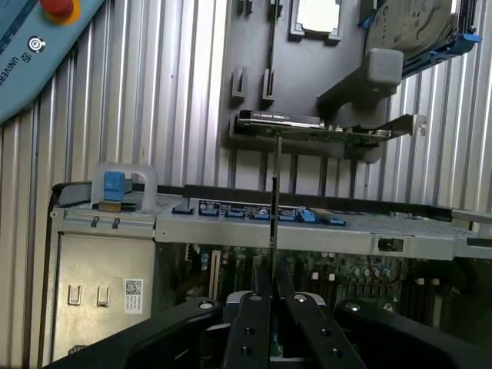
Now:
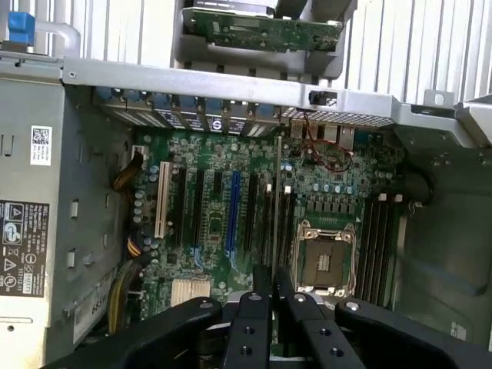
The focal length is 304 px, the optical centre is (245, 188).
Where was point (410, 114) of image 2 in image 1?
[465, 246]
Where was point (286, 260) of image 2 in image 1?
hidden
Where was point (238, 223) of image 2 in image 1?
hidden
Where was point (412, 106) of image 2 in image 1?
[468, 239]
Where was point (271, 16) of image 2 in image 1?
[322, 125]
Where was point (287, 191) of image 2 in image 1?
[331, 278]
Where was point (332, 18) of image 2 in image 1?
[379, 126]
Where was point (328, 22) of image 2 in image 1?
[377, 132]
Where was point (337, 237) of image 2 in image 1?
hidden
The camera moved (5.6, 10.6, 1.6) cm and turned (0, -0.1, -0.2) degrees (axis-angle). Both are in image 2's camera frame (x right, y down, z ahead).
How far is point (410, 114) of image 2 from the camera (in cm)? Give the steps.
Same point in image 1: (465, 246)
Lens distortion: small
With the camera's turn undone = (465, 246) rotated by (0, 0.1, 0.2) degrees = (466, 247)
Shift in y = 247 - 114 = 133 px
Pixels from centre = 247 - 188 = 59 px
Depth = (focal length * move down - pixels from centre * move ahead) / shift = (304 * 10.6 - 59 * 1.6) / 133 = (3222.4 - 94.4) / 133 = 3128 / 133 = 23.5 cm
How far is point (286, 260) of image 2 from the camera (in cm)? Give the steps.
Same point in image 1: hidden, so can't triangulate
Depth by eye: about 36.6 cm
